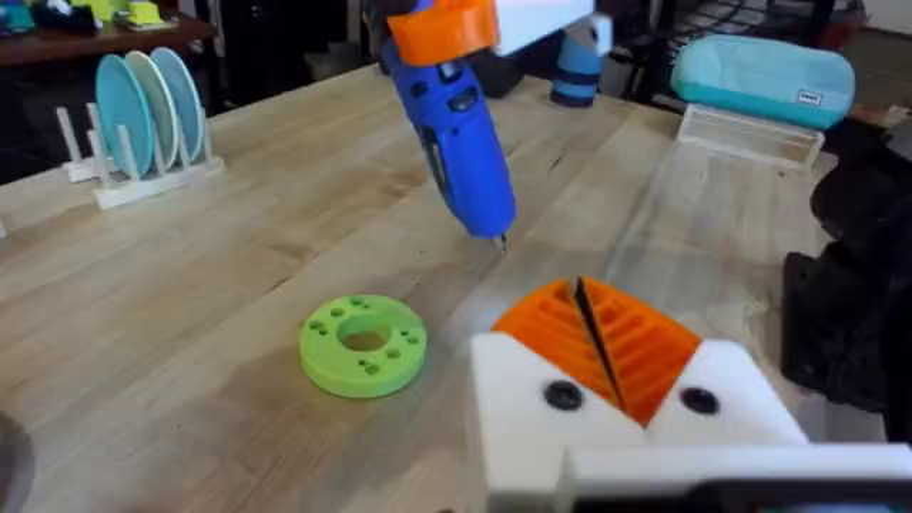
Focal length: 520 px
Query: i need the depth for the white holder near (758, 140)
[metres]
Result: 0.751 m.
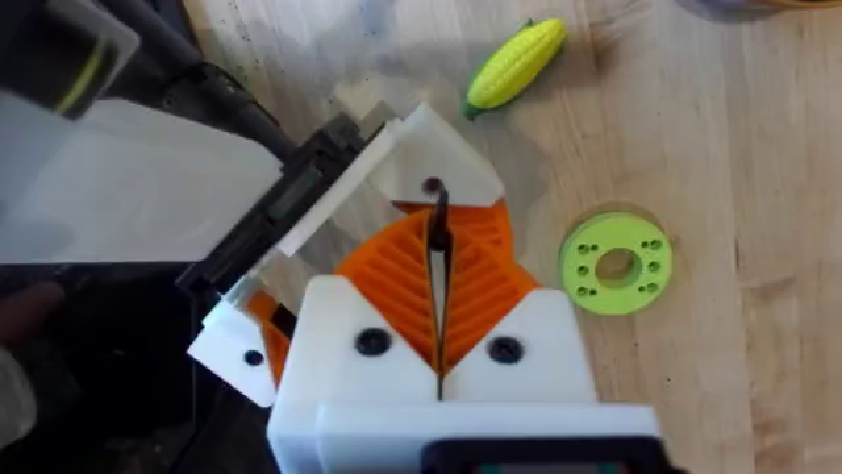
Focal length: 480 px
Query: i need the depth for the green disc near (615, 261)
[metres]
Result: 0.409 m.
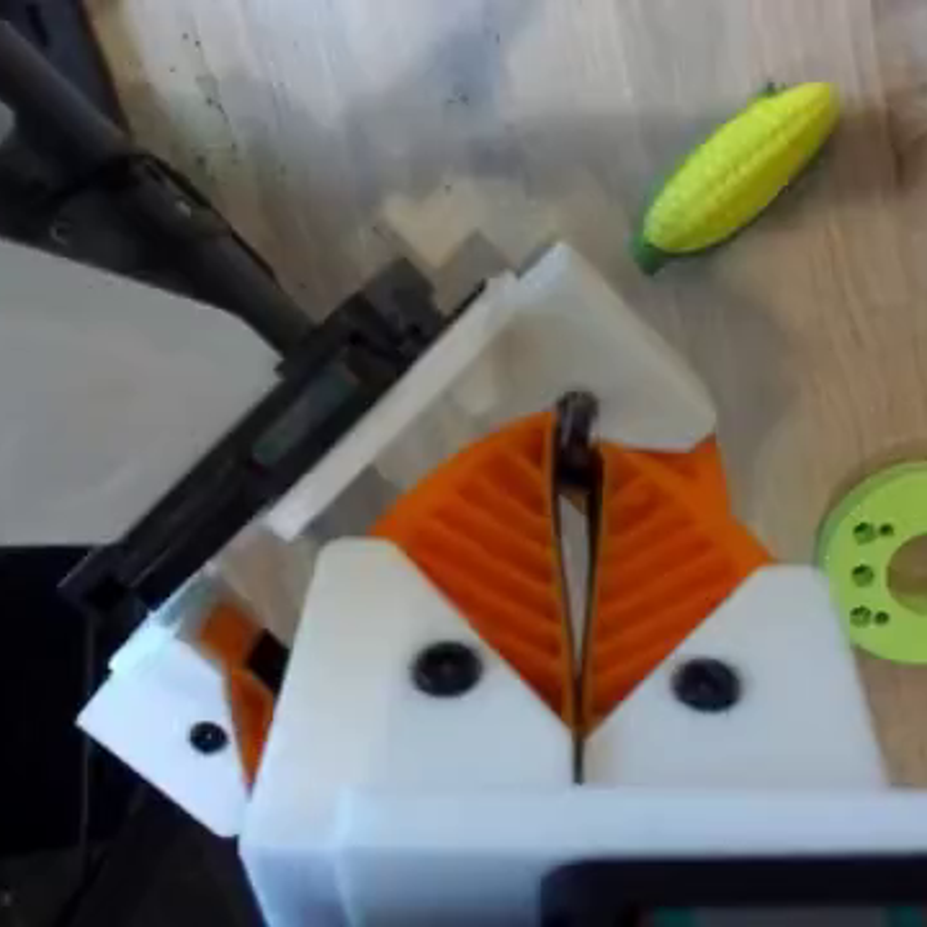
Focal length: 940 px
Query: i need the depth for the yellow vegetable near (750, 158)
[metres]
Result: 0.338 m.
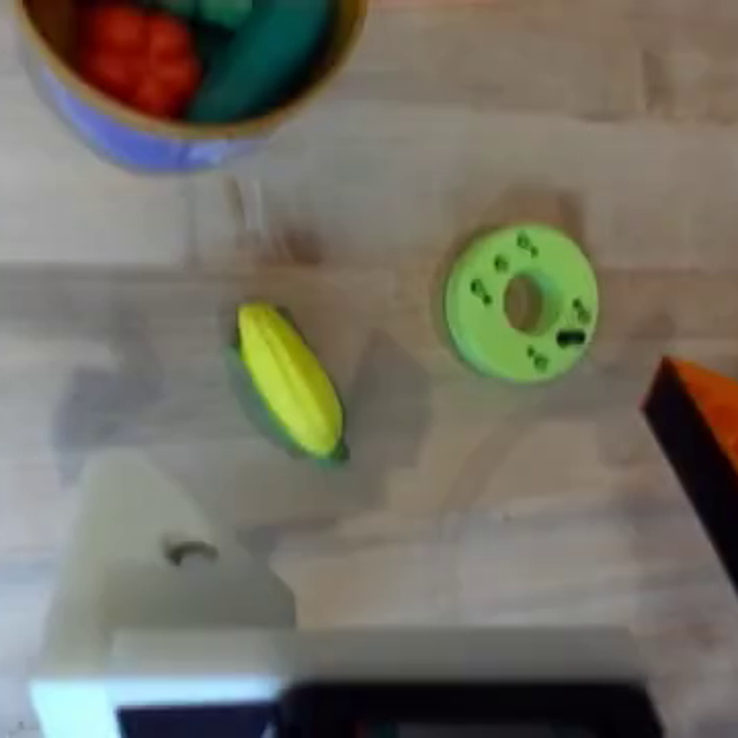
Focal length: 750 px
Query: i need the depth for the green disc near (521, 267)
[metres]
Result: 0.417 m.
